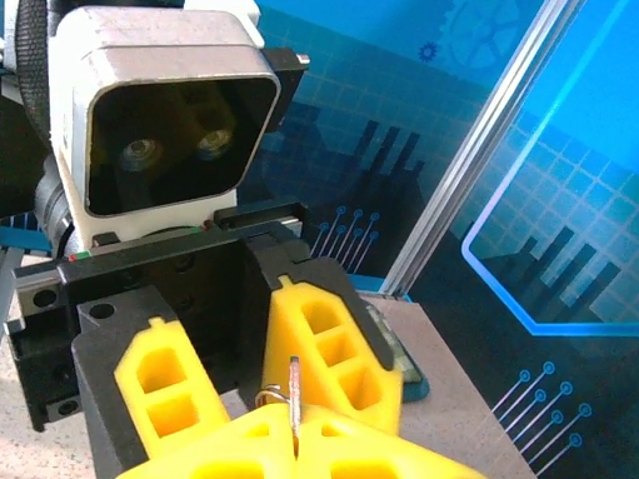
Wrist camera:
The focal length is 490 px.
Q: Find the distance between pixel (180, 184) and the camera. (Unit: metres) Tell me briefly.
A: 0.129 m from the camera.
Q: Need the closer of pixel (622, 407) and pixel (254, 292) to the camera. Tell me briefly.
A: Pixel (254, 292), I think.
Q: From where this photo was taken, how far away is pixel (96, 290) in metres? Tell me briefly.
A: I'd say 0.128 m.
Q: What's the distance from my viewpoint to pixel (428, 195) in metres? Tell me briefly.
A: 0.942 m, roughly.
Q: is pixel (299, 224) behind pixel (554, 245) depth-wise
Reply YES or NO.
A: NO.
